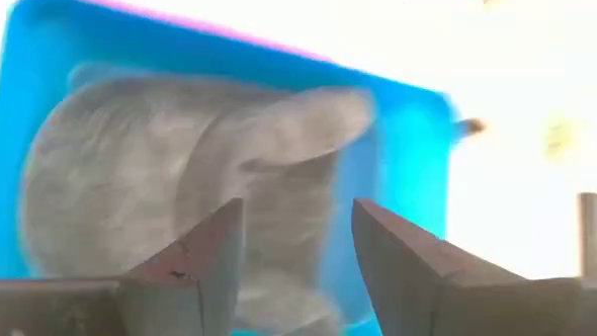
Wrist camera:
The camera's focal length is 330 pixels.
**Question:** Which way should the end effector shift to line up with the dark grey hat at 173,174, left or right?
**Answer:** left

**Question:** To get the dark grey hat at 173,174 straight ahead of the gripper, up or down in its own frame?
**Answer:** down

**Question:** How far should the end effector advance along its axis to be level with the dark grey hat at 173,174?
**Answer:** ~7.9 cm

